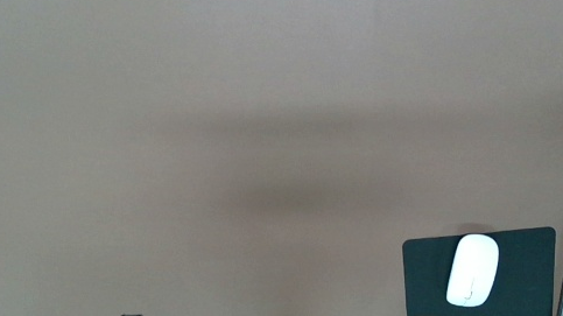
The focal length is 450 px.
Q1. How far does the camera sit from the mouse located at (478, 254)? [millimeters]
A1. About 603 mm

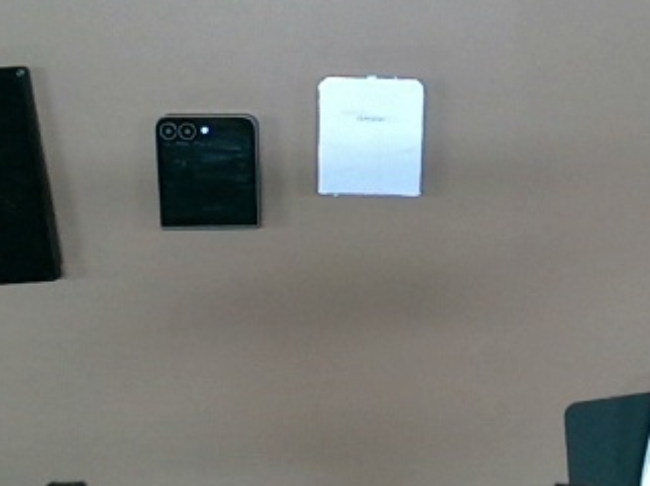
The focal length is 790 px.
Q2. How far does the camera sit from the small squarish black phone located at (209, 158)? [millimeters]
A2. About 564 mm

